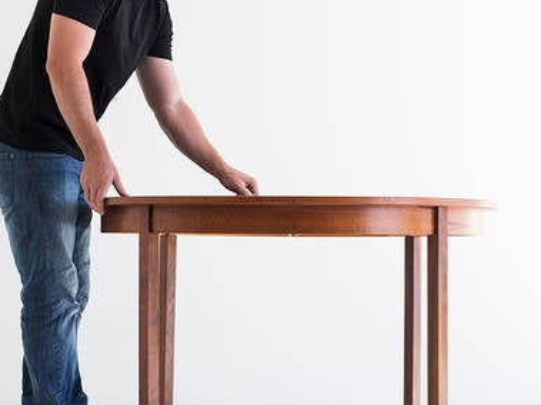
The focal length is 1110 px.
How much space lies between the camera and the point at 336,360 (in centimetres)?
375

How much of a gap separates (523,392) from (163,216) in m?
1.80

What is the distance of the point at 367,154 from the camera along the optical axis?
12.4 feet

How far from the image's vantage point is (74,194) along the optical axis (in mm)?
2653

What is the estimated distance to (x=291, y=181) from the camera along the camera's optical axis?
377cm

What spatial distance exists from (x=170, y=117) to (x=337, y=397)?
1295 millimetres

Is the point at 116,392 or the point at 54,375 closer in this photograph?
the point at 54,375

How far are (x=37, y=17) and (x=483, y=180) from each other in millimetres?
1738

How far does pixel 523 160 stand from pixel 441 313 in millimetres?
1388

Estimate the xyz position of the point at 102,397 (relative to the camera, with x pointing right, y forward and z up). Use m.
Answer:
(-0.57, 3.77, -0.66)

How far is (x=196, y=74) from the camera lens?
12.4 feet

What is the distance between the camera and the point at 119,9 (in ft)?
8.52

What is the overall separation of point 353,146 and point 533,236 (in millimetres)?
683

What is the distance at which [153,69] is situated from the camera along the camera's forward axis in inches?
114

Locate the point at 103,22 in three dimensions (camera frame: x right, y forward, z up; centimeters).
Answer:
(-39, 261, 42)

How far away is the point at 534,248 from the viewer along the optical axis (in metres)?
3.75

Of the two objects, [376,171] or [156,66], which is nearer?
[156,66]

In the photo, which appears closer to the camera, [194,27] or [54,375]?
[54,375]

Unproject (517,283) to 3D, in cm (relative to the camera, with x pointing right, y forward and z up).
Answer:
(84, 375, -27)

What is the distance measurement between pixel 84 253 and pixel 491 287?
1.57 meters

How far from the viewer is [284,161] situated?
12.4 ft
